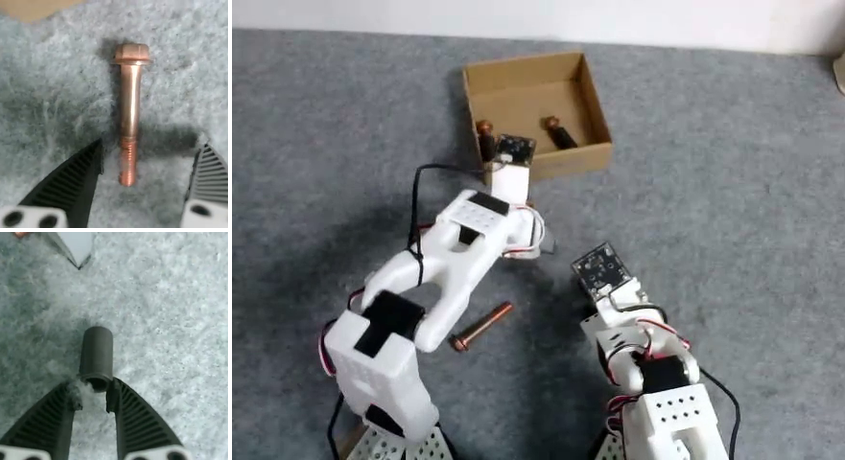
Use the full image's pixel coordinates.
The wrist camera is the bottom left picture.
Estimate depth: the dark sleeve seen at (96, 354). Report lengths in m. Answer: 0.112 meters
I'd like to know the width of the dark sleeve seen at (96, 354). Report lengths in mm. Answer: 17 millimeters
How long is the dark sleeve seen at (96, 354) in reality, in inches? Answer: 1.4 inches
